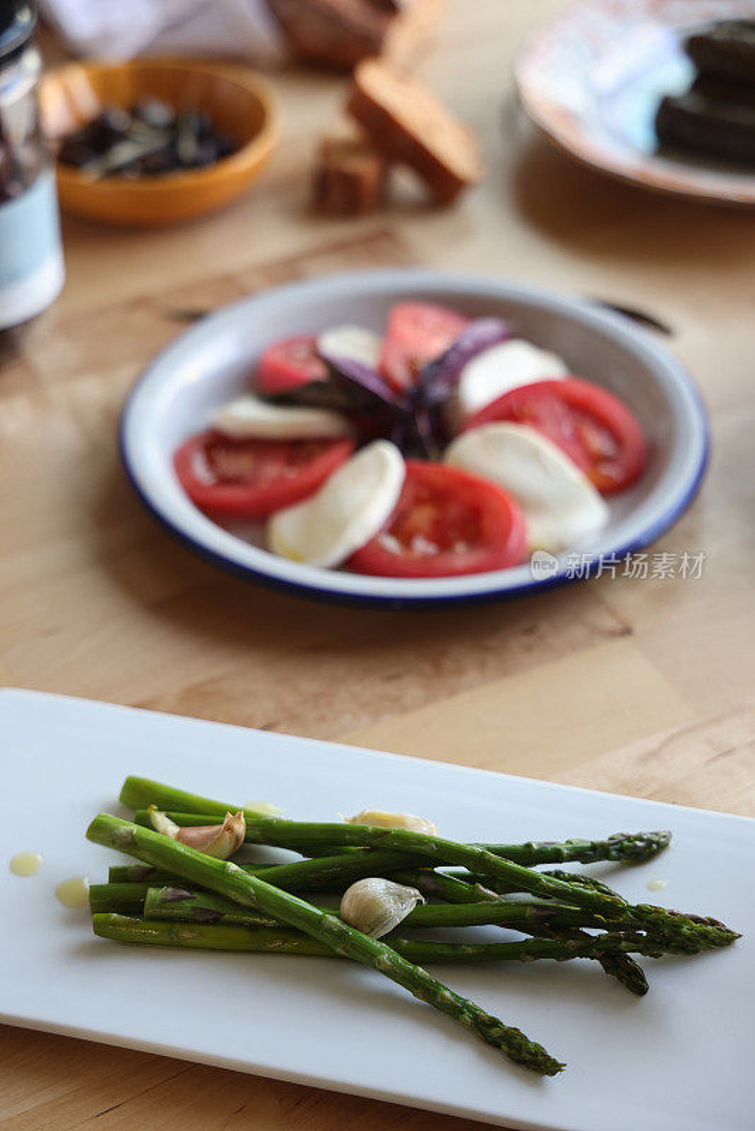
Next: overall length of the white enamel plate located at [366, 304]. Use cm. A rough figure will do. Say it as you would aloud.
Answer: twenty-four centimetres
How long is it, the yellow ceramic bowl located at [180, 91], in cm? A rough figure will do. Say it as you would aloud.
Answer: twelve centimetres
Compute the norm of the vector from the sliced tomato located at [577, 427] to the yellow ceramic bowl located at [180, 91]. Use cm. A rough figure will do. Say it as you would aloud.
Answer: thirty-four centimetres
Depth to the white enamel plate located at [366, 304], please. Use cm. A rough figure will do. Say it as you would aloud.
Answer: eighty-nine centimetres
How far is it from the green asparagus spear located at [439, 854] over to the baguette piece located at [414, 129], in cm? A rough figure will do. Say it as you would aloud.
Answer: forty-seven centimetres
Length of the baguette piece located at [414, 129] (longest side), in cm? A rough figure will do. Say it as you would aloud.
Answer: eight centimetres
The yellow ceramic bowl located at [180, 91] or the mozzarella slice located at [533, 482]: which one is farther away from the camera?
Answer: the yellow ceramic bowl
